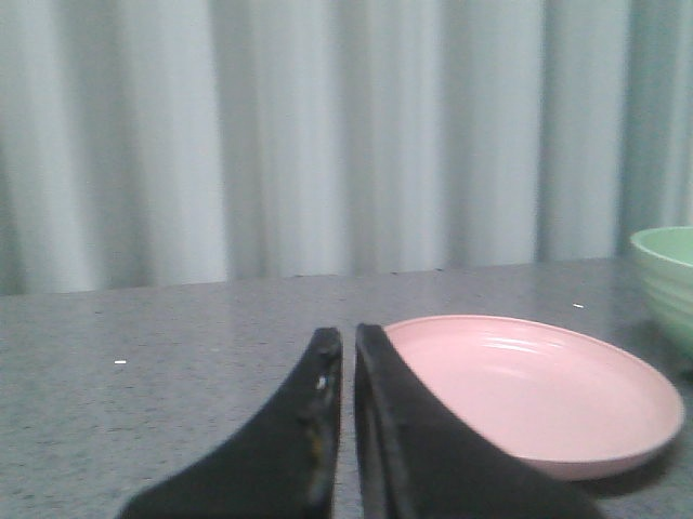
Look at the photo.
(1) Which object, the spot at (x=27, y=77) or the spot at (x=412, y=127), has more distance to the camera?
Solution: the spot at (x=412, y=127)
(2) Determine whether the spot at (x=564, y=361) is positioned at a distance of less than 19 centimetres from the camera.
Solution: no
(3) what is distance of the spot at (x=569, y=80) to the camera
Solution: 68.5 centimetres
